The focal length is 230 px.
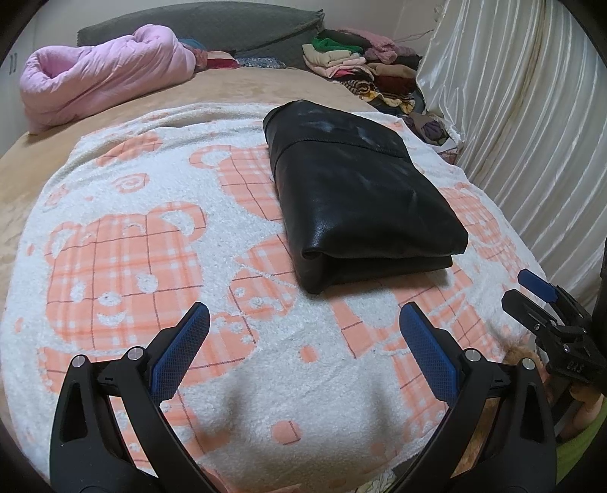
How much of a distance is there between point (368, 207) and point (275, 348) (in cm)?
14.5

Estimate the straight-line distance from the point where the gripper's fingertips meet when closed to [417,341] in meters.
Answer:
0.067

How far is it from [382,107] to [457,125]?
610mm

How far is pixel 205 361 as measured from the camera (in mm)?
155

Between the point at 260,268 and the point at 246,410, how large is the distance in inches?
5.34

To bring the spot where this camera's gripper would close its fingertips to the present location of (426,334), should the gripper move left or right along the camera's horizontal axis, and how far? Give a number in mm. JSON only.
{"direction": "right", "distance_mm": 50}

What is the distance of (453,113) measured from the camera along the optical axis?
132.7 cm

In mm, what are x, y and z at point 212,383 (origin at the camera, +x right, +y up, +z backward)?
(-70, -108, -145)

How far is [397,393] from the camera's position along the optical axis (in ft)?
0.536

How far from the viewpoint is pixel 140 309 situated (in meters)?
0.167

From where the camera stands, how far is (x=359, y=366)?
0.177m

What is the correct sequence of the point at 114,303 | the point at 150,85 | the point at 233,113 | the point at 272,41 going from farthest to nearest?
the point at 272,41 → the point at 150,85 → the point at 233,113 → the point at 114,303

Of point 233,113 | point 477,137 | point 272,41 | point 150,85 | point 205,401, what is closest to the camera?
point 205,401

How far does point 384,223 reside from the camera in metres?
0.195

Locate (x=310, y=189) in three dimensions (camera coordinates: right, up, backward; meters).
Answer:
(0.006, 0.048, -0.206)

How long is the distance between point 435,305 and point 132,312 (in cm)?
31.5

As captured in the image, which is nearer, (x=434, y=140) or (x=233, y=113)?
(x=233, y=113)

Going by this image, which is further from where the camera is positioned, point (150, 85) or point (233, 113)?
point (150, 85)

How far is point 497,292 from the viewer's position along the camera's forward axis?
0.262m

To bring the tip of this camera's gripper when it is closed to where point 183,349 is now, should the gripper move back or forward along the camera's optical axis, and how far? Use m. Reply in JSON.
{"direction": "back", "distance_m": 0.048}

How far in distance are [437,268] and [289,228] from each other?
0.636 feet

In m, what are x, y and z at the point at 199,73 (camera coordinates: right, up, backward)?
(-0.592, 0.959, -0.976)

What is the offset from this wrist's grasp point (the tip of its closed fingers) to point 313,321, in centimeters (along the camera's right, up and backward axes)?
(0.9, -3.6, -7.1)

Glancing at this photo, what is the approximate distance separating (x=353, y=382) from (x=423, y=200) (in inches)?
7.57

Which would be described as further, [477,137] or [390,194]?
[477,137]

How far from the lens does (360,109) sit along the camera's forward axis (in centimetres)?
80.2

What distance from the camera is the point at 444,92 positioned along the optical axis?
1.312 m
